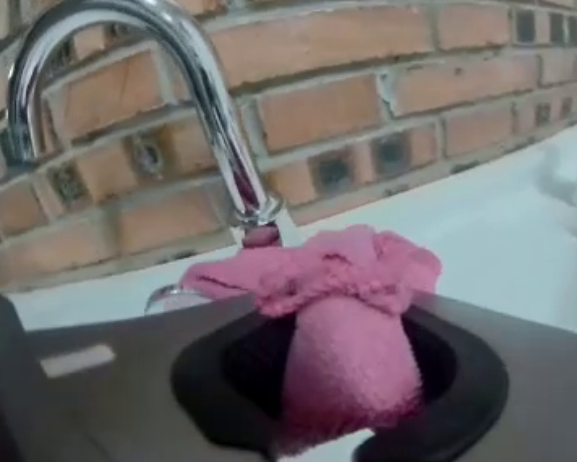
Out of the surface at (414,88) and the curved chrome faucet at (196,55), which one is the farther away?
the surface at (414,88)
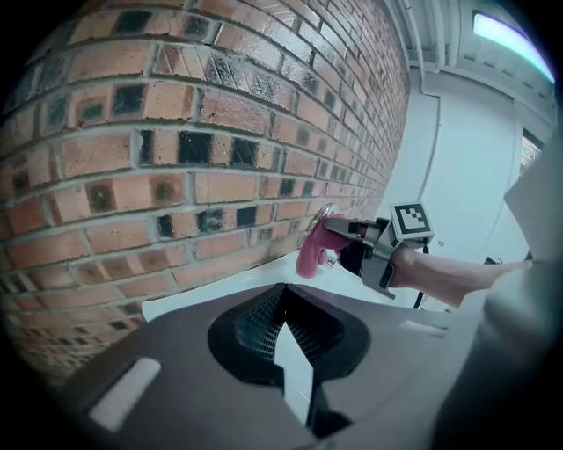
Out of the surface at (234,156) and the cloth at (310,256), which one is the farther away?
the cloth at (310,256)
